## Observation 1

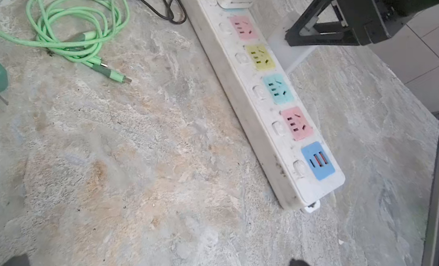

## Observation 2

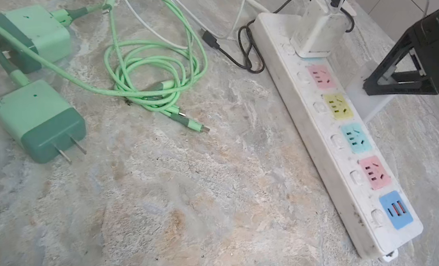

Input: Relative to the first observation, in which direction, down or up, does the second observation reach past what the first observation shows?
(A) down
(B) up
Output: (B)
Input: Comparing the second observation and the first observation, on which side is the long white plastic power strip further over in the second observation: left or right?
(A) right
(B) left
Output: (A)
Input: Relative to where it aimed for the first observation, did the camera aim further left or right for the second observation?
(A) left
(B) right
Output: (A)
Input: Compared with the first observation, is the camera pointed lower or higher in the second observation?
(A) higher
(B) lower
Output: (A)
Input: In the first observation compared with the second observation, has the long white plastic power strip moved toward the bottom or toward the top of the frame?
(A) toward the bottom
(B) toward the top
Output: (B)
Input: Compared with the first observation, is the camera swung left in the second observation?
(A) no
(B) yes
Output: (B)
